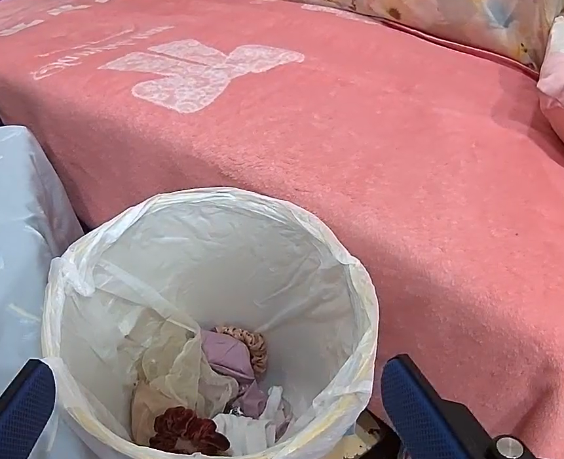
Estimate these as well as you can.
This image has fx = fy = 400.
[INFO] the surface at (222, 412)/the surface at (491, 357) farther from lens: the surface at (222, 412)
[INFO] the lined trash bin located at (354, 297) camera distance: 30.7 cm
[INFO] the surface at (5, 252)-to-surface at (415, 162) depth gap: 10.1 cm
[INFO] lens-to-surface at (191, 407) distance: 36.8 cm
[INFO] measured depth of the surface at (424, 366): 34.5 cm
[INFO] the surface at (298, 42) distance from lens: 65.0 cm
